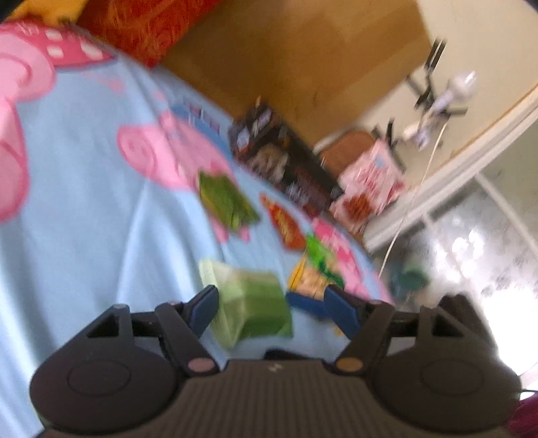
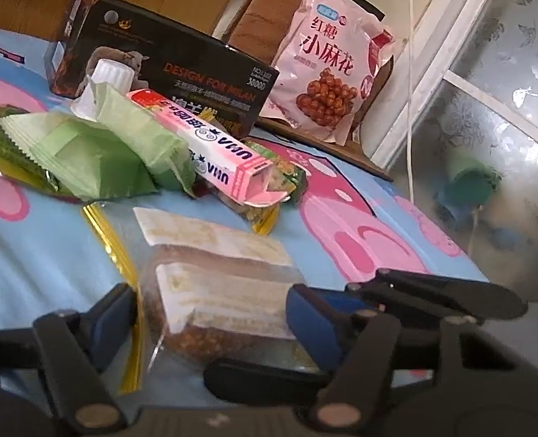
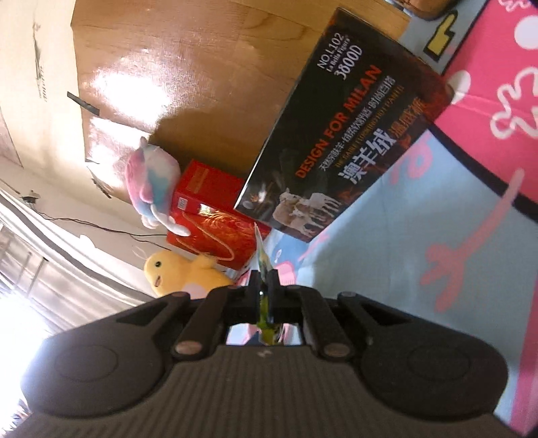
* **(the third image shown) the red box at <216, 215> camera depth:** 455 millimeters.
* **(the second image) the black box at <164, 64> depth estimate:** 309 millimeters.
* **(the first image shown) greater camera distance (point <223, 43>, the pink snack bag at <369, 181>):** The pink snack bag at <369, 181>.
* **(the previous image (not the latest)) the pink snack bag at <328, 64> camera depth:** 549 millimeters.
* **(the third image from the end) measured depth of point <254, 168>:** 347 millimeters.
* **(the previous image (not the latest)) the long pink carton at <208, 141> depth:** 231 millimeters.
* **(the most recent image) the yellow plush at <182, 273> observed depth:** 526 millimeters.
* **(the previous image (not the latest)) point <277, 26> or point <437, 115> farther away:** Point <437, 115>.
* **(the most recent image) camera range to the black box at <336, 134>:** 147 millimeters.
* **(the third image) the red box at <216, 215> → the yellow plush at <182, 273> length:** 172 millimeters.
